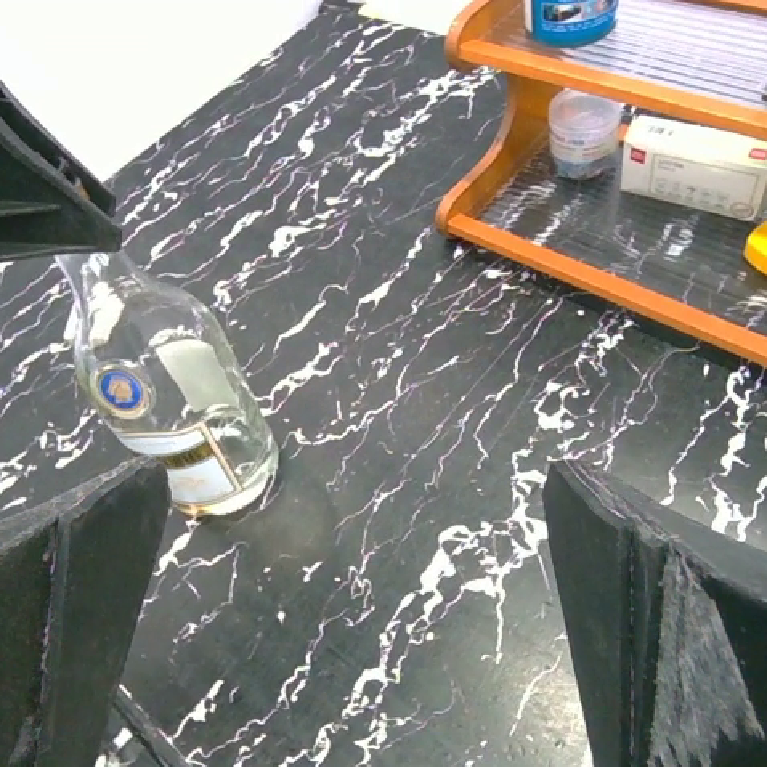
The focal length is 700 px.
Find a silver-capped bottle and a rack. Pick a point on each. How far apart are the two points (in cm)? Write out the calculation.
Silver-capped bottle: at (158, 369), depth ≈ 38.0 cm
Rack: at (687, 60), depth ≈ 45.5 cm
Difference in the image plane ≈ 38.3 cm
Depth difference = 45.5 - 38.0 = 7.5 cm
Straight-line distance = √(difference in the image plane² + depth difference²) = √(38.3² + 7.5²) = 39.0 cm
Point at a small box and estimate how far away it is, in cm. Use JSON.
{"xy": [700, 167], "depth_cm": 52.6}
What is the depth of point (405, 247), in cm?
62.0
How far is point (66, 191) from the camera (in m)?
0.315
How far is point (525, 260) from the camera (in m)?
0.560
